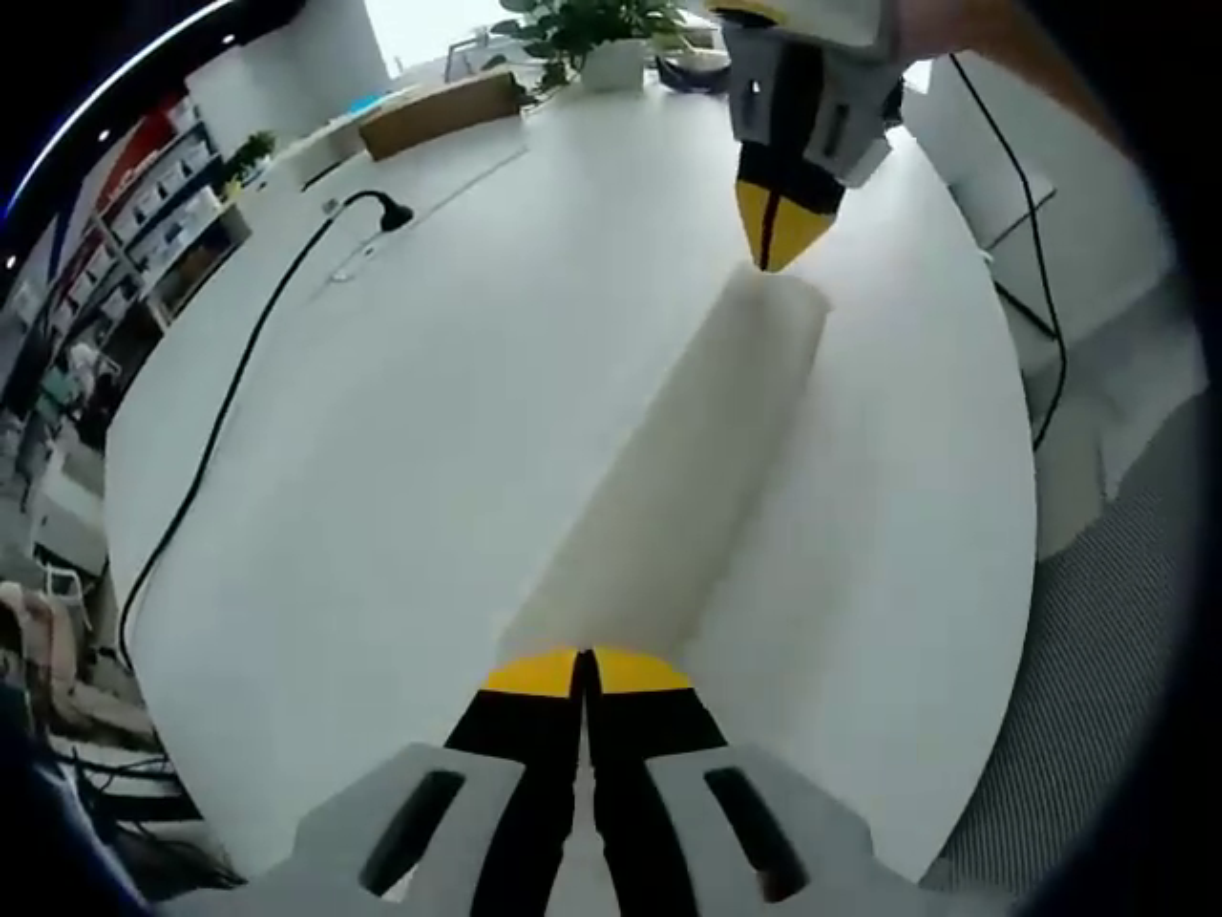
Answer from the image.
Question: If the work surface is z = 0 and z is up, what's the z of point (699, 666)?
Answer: Its height is 0.0 inches.

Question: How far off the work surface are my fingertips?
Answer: The tips are 1.2 inches up.

